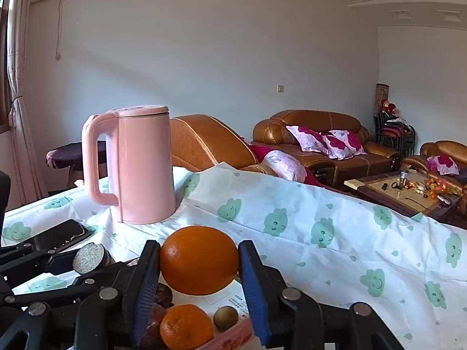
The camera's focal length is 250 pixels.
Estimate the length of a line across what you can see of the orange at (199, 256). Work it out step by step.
Physical size ≈ 3.4 cm
Endpoints: (199, 225), (199, 295)
Size in the image = 295 - 225 = 70 px
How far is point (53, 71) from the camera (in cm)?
187.6
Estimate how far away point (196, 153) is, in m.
1.425
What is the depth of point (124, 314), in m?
0.067
